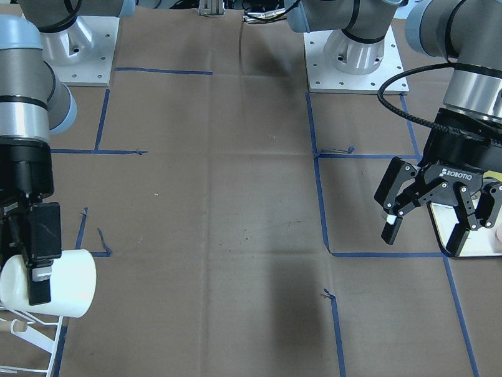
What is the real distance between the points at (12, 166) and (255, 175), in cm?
55.1
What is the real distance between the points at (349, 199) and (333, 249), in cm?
12.6
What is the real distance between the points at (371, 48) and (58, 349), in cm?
93.2
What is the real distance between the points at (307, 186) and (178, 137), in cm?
31.3
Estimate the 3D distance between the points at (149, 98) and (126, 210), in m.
0.297
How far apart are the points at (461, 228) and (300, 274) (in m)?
0.357
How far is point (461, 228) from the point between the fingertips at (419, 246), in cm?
5.5
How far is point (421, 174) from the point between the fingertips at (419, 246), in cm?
10.0
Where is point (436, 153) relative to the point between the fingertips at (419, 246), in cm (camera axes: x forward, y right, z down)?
-5.7, -0.4, -11.2
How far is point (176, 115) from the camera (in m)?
1.025
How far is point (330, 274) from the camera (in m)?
0.844
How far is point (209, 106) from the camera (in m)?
1.039
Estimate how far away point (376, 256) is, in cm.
86.9
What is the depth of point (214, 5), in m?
1.161
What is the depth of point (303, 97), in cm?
107.2
